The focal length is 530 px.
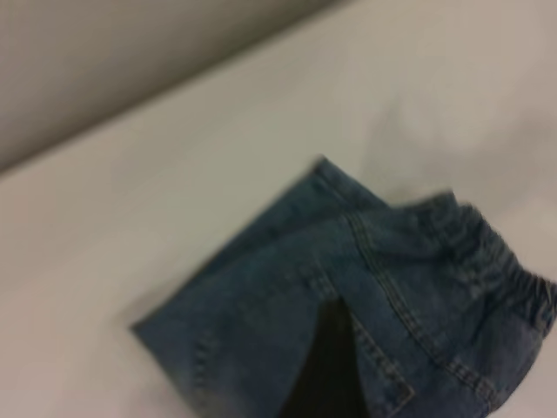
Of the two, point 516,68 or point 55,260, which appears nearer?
point 55,260

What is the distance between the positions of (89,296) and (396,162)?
273 millimetres

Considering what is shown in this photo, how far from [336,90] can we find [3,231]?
307 millimetres

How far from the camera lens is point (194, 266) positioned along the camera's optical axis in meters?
0.408

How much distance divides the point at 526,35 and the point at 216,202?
390 mm

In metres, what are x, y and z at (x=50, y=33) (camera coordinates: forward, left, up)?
(0.430, 0.186, 0.145)

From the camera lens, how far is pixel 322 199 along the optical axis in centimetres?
45.2

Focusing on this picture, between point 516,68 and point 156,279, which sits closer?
point 156,279

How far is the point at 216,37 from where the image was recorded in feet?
1.807

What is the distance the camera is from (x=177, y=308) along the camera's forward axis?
15.47 inches

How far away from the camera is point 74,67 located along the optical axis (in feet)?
1.541

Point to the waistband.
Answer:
(496, 253)

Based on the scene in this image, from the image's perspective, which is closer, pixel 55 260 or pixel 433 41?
pixel 55 260

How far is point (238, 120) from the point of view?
47.4 centimetres

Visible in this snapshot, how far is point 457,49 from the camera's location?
552 mm

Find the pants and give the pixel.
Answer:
(262,304)

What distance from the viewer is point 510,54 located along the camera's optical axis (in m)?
0.559

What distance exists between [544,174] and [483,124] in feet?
0.230

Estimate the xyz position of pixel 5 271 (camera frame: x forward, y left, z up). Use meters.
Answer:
(0.391, 0.203, -0.041)
